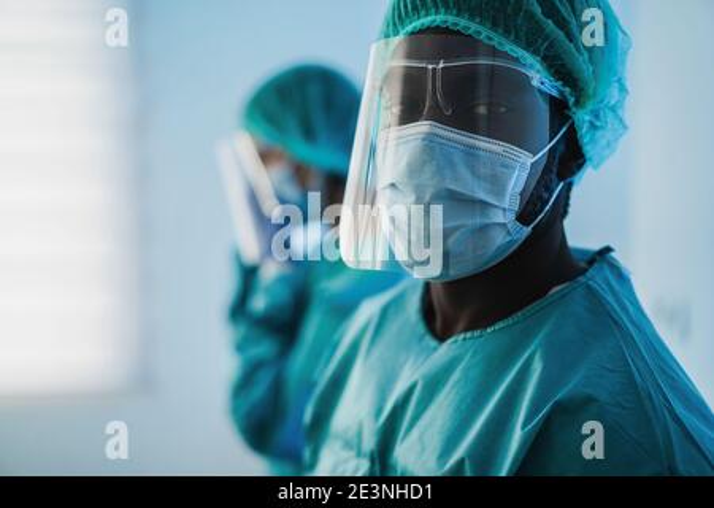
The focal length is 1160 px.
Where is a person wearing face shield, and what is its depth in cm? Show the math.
Location: (300, 281)
Endpoints: (275, 472), (310, 65)
Span in pixels = sqrt((310 - 275)**2 + (472 - 65)**2) = 409 px
True span ~ 61.1 cm
Distance from the camera = focal length * true span / span in pixels = 1160 * 61.1 / 409 = 173.3 cm
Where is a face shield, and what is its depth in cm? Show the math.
Location: (445, 156)
Endpoints: (397, 267), (486, 45)
Span in pixels = sqrt((486 - 397)**2 + (267 - 45)**2) = 239 px
True span ~ 24.4 cm
Distance from the camera = focal length * true span / span in pixels = 1160 * 24.4 / 239 = 118.4 cm
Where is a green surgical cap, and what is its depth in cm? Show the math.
Location: (307, 116)
Endpoints: (254, 92), (353, 138)
Span in pixels = sqrt((353 - 254)**2 + (138 - 92)**2) = 109 px
True span ~ 16.3 cm
Distance from the camera = focal length * true span / span in pixels = 1160 * 16.3 / 109 = 173.5 cm
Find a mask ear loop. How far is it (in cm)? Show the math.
Location: (560, 184)
Endpoints: (532, 229), (570, 119)
Span in pixels = sqrt((570 - 532)**2 + (229 - 119)**2) = 116 px
True span ~ 12.0 cm
Distance from the camera = focal length * true span / span in pixels = 1160 * 12.0 / 116 = 120.0 cm
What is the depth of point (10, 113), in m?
1.513
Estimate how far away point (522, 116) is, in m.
1.177
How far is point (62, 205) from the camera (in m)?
1.550
